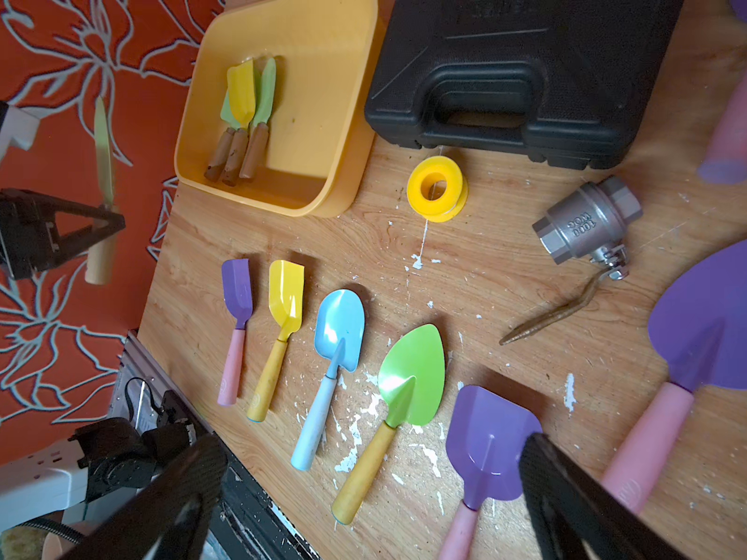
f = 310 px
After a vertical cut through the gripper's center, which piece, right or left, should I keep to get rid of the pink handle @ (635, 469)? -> Left.
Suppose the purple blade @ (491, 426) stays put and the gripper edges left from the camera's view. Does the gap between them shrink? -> No.
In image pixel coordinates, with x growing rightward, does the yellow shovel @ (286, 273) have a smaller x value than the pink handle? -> Yes.
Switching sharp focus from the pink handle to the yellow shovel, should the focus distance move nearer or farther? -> Farther.
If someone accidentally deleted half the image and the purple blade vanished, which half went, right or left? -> Right.
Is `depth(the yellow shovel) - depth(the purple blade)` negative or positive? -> Positive.
